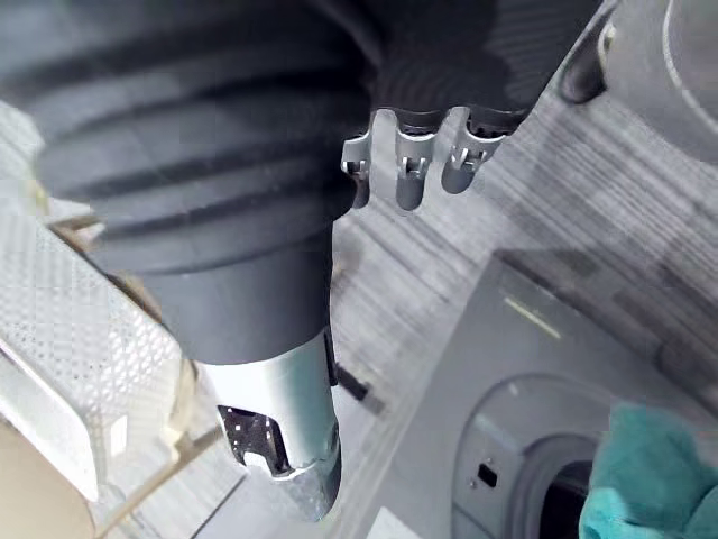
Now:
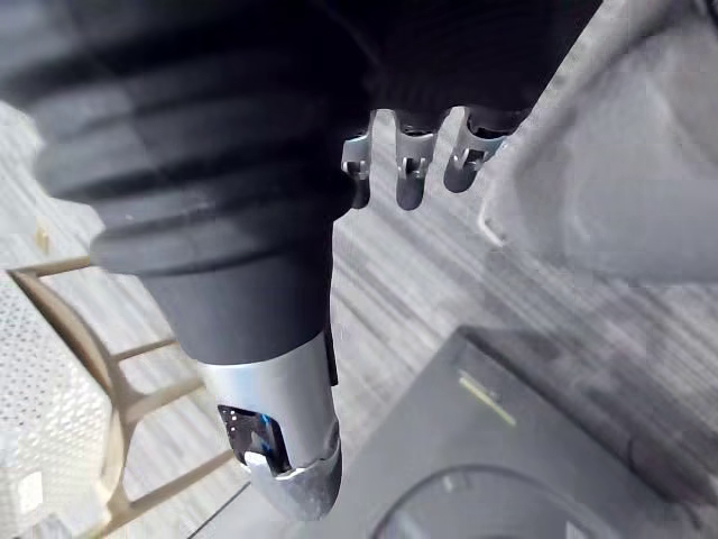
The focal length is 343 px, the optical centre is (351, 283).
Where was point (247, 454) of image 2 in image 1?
on the gripper
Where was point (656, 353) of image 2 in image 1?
[694, 260]
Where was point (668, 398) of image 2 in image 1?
[700, 301]
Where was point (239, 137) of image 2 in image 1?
on the gripper
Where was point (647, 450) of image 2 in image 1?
[676, 351]
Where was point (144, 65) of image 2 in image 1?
on the gripper
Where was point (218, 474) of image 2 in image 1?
hidden
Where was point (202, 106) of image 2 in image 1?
on the gripper
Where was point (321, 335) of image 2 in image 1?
on the gripper
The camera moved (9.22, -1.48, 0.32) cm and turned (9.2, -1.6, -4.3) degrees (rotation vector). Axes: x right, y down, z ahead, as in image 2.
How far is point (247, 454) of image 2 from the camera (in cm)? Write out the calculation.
In image 1: it moves with the camera, so can't triangulate
Depth by eye ≈ 6.9 cm
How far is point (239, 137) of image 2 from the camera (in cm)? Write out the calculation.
In image 1: it moves with the camera, so can't triangulate
Depth by eye ≈ 4.7 cm
